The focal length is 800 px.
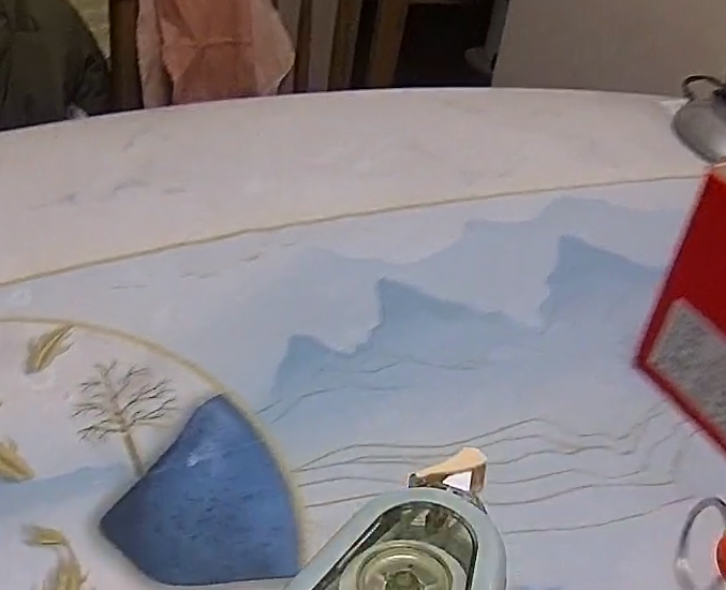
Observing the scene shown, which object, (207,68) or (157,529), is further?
(207,68)

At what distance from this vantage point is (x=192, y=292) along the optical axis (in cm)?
38.5

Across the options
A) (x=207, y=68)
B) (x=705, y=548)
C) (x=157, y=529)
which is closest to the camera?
(x=157, y=529)

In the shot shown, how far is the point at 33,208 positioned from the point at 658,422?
1.164 feet

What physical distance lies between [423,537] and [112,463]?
169mm

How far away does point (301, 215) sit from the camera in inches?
18.25

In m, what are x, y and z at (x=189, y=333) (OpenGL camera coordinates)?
(-0.079, -0.016, -0.360)

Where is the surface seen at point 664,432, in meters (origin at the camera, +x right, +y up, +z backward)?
(0.140, -0.060, -0.350)

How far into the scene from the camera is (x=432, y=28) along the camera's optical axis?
3.473m

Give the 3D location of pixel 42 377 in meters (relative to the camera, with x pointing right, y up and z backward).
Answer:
(-0.137, -0.032, -0.324)

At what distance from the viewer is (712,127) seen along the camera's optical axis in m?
0.677

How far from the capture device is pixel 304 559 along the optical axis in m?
0.266

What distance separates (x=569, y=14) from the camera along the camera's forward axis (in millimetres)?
1165

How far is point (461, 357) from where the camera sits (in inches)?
14.65

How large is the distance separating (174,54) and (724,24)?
73.7 centimetres

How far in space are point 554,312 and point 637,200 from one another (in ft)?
0.626

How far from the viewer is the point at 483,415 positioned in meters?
0.341

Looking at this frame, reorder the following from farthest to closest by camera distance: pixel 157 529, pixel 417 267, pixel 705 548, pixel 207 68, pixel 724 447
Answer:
1. pixel 207 68
2. pixel 417 267
3. pixel 724 447
4. pixel 705 548
5. pixel 157 529

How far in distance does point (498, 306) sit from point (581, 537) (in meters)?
0.151

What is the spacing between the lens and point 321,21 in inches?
90.30

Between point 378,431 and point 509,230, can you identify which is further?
point 509,230

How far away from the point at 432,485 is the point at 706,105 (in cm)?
65.4
